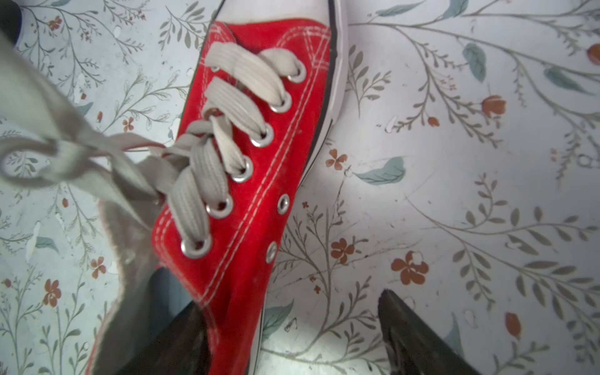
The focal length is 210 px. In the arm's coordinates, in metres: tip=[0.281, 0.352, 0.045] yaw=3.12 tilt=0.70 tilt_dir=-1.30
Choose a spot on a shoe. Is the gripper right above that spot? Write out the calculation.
Shoe: at (211, 192)
Spot straight below the gripper: (309, 287)
Gap right in the image ≈ -0.025 m
Gap up in the image ≈ 0.042 m
Image right, in the arm's axes = (cos(yaw), sin(yaw)) = (cos(3.12), sin(3.12)) = (-1.000, 0.022)
Image up, in the arm's axes = (-sin(yaw), cos(yaw)) = (-0.022, -1.000)
Move = gap right * image right + gap up * image up = -0.025 * (-1.000, 0.022) + 0.042 * (-0.022, -1.000) = (0.024, -0.043) m
Goal = tip + move = (0.281, 0.352) + (0.024, -0.043) = (0.305, 0.309) m
Distance to move = sqrt(0.024^2 + (-0.043)^2) = 0.049 m
Lined up (within 0.02 m)? 0.049 >= 0.02, so no
